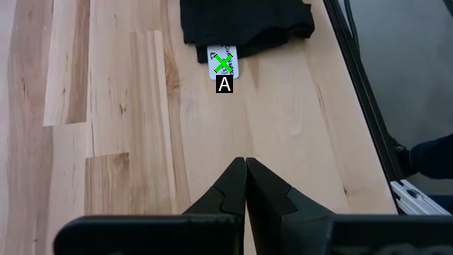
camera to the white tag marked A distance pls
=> 27.5 cm
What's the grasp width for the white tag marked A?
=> 3.7 cm
